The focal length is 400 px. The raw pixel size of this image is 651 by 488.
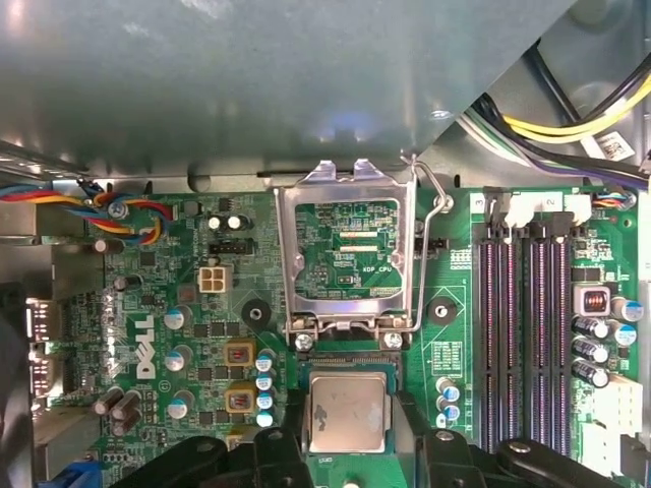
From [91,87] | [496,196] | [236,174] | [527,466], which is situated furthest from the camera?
[236,174]

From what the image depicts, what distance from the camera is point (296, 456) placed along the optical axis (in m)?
0.098

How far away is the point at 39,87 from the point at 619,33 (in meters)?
0.209

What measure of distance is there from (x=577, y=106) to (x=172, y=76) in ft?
0.555

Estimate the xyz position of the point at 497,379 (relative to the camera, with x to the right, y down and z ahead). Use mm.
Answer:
(67, 51, 155)

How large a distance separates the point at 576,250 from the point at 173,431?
0.585ft

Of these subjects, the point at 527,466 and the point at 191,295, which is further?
the point at 191,295

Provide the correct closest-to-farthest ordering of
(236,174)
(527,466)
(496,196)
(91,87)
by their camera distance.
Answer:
(91,87), (527,466), (496,196), (236,174)

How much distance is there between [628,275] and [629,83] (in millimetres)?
82

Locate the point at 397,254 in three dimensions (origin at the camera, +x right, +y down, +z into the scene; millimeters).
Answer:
(27, 2, 152)

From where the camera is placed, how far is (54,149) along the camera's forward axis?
12.0 cm

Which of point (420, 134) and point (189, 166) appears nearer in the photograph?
point (420, 134)

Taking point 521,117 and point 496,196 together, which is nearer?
point 496,196

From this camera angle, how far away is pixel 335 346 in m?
0.160

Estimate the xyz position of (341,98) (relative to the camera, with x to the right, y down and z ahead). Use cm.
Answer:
(0.3, -3.0, 8.0)

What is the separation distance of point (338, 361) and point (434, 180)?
7.8cm

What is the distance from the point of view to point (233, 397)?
0.511 feet

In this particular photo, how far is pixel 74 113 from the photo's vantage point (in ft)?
0.285

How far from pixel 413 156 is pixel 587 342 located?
0.101 m

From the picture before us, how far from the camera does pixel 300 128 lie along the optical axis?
103mm

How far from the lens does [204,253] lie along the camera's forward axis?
0.527ft

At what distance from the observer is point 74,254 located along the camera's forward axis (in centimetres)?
14.5

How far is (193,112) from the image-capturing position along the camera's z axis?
88 millimetres
